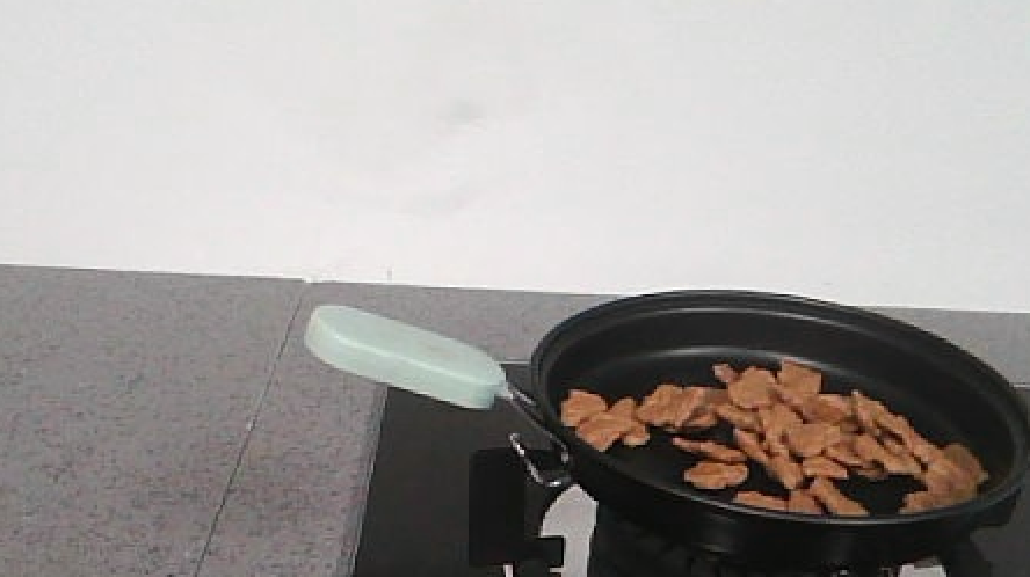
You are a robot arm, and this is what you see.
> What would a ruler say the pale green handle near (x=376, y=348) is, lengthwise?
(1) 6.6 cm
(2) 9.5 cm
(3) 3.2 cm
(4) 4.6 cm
1
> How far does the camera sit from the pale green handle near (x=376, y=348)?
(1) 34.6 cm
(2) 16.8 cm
1
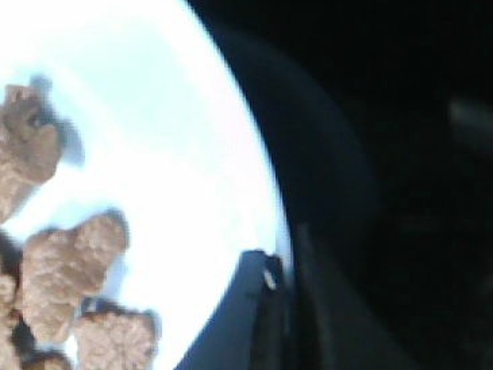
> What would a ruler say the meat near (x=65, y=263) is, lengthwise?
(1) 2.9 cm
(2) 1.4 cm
1
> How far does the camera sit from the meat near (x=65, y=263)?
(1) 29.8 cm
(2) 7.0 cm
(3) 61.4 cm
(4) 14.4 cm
4
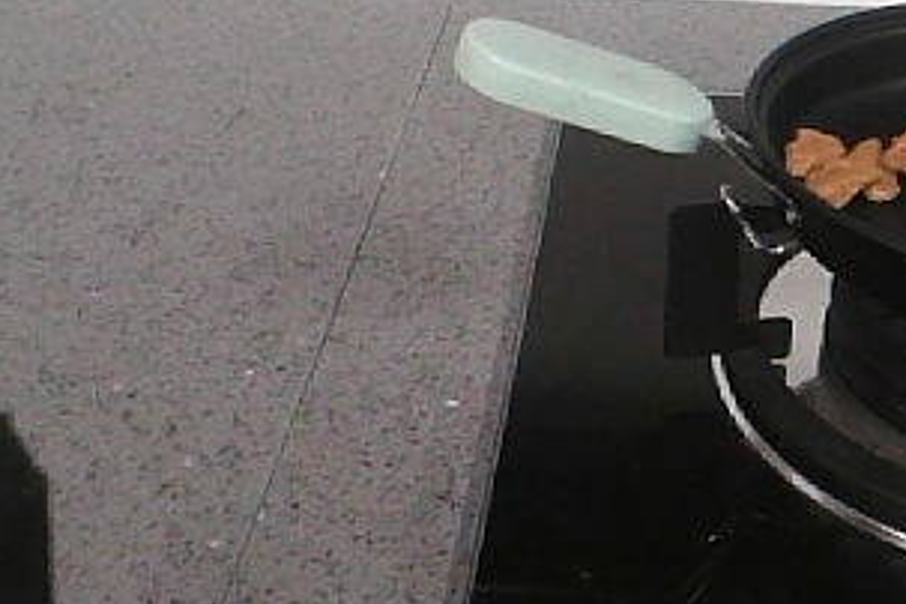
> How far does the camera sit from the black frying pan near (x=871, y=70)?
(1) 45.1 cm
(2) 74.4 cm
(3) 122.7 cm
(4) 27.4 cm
1
